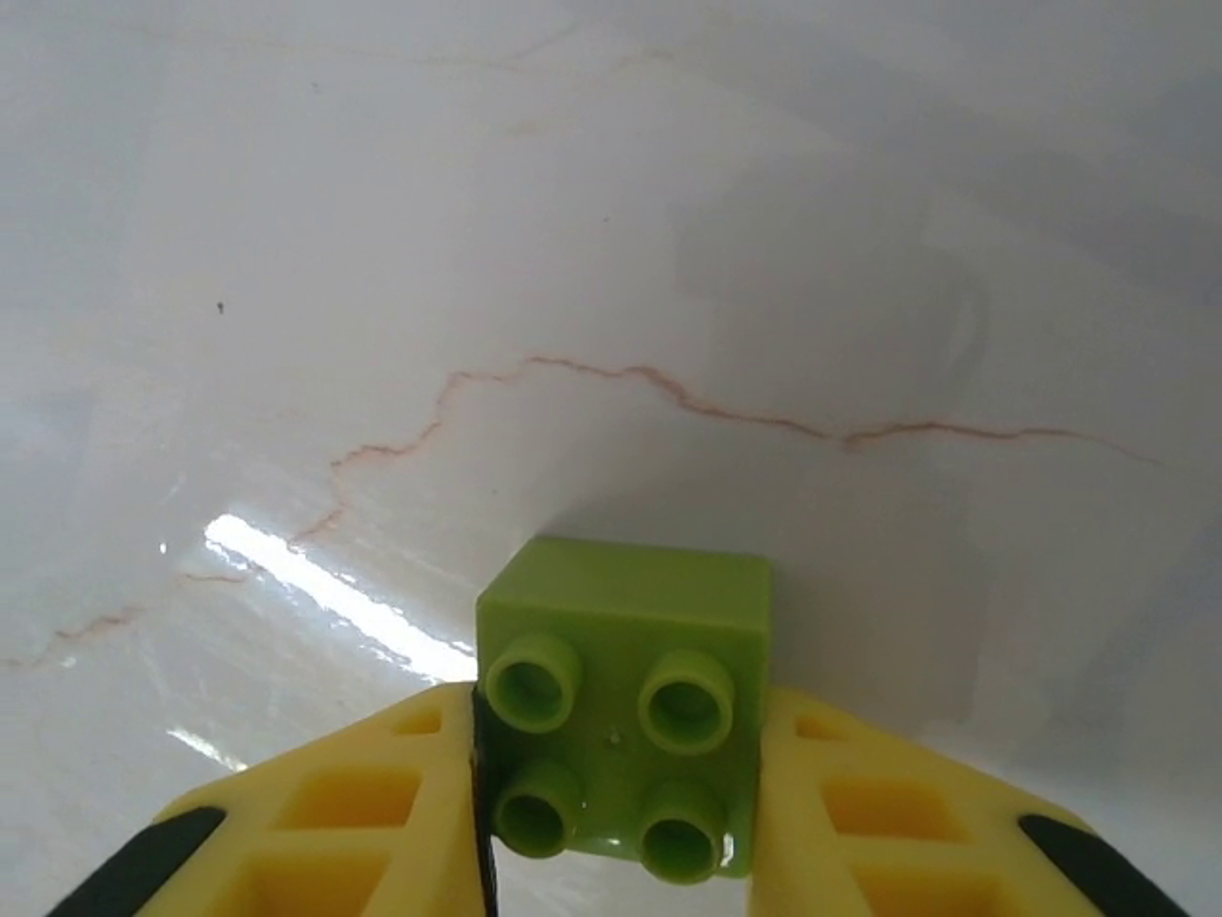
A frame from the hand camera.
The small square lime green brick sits 0.08 m from the camera.
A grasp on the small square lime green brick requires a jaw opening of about 0.03 m.
